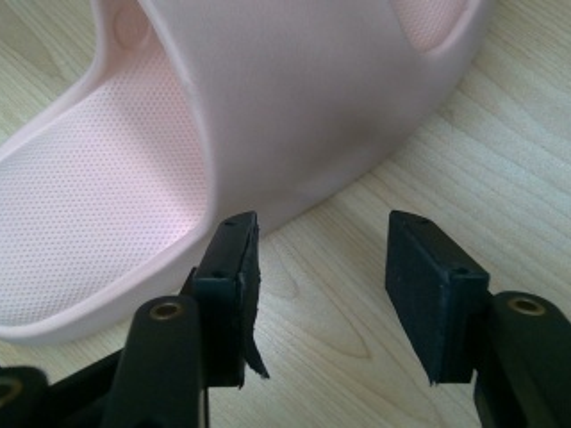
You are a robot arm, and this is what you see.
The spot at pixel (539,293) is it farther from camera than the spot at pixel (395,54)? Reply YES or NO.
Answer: YES
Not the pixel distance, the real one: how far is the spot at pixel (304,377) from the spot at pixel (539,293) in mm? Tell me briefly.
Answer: Close to 103 mm.
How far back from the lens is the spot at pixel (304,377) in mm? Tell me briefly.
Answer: Roughly 165 mm from the viewpoint.
